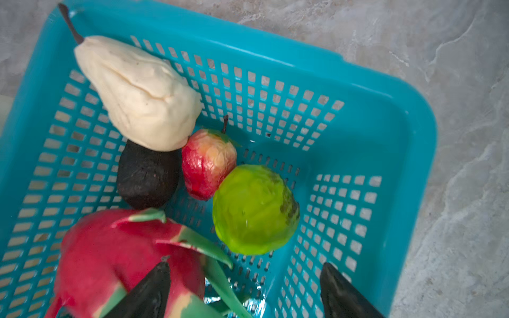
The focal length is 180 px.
Tell me how wide the green fruit at x=255, y=210 is.

around 6.9 cm

The black rough-skinned fruit at x=149, y=169 and the dragon fruit at x=117, y=243: which of them is farther from the lens?

the black rough-skinned fruit

Quick check: how far is the small red fruit at x=209, y=153 from the black rough-skinned fruit at x=149, y=169?

around 5.9 cm

